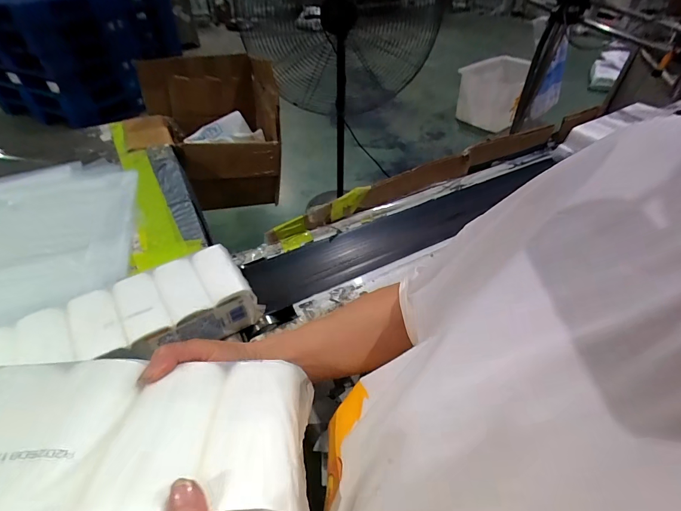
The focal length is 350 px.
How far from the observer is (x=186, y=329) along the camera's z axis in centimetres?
52.7

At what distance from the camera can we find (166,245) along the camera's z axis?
2.451 feet

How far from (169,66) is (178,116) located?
0.25 meters

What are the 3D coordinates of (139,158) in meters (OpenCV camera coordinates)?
(-0.586, -0.283, 1.008)

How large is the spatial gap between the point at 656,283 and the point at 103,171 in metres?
1.14

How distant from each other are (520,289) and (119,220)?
849 millimetres

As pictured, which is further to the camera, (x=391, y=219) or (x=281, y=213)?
(x=281, y=213)

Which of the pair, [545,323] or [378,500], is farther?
[378,500]

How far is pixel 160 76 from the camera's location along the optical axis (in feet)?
3.75

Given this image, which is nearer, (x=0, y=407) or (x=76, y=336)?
(x=0, y=407)

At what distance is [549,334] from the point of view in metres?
0.15

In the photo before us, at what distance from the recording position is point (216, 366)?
0.957ft

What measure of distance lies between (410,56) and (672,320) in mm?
1885

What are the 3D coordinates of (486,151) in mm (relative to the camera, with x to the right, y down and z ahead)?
(427, -303, 1011)

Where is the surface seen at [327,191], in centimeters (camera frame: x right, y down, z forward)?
(-9.8, -48.7, 264.7)

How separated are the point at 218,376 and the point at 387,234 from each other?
0.56 meters

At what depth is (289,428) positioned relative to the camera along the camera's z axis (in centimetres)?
24.2

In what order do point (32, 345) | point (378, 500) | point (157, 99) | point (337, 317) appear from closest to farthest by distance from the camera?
point (378, 500) → point (337, 317) → point (32, 345) → point (157, 99)

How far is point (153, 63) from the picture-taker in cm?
109.9

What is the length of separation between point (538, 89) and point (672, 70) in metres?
0.46

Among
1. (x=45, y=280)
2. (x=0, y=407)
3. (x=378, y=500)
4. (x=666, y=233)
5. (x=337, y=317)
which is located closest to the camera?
(x=666, y=233)

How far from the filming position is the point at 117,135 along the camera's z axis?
1.11 meters

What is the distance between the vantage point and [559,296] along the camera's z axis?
0.16 meters
